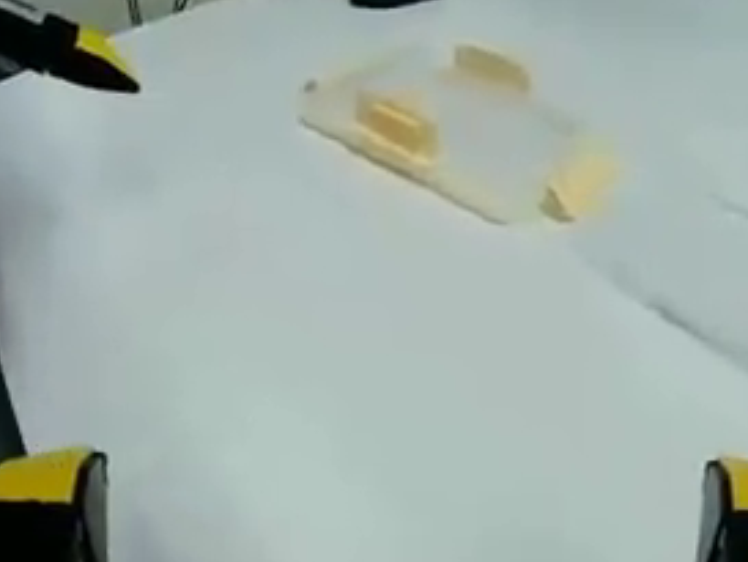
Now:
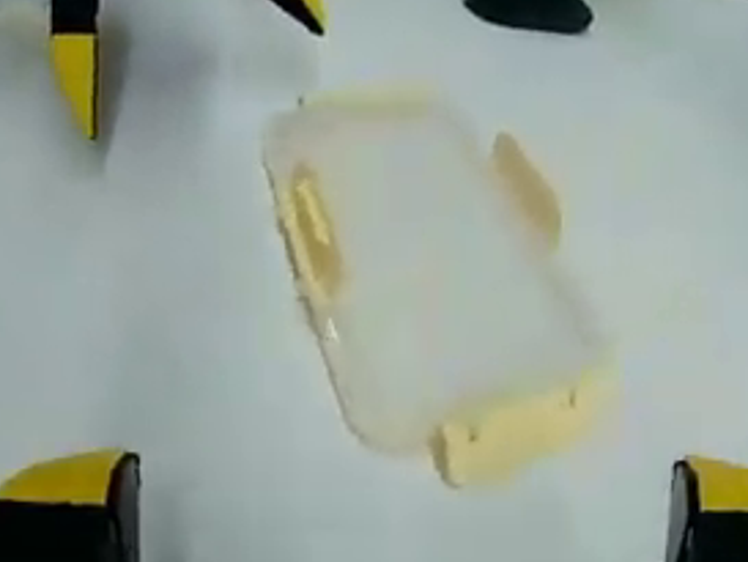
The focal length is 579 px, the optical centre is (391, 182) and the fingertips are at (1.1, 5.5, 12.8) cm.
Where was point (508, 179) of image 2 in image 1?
[475, 72]
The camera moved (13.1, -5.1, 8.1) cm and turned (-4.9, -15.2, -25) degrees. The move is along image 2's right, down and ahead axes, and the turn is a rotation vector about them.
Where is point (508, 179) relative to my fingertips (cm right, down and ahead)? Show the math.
In image 1: (475, 72)
Lens distortion: small
Without the rotation = (475, 72) rotated by (4.9, 15.2, 25) degrees = (696, 96)
Parallax in x = 696 - 508 = 188 px
Pixels from centre = 696 - 391 = 305 px
Depth = (focal length * move right - pixels from centre * move ahead) / parallax = (579 * 13.1 - 305 * 8.1) / 188 = (7584.9 - 2470.5) / 188 = 5114.4 / 188 = 27.2 cm
Right of the camera = (x - centre x) * depth / focal length = (508 - 391) * 27.2 / 579 = 5.5 cm
Down from the camera = (y - centre y) * depth / focal length = (179 - 182) * 27.2 / 579 = -0.1 cm
Offset = (right, down, depth) - fingertips = (5.5, -0.1, 27.2) - (1.1, 5.5, 12.8) = (4.4, -5.6, 14.4) cm
Would the fingertips close on that exact spot? no
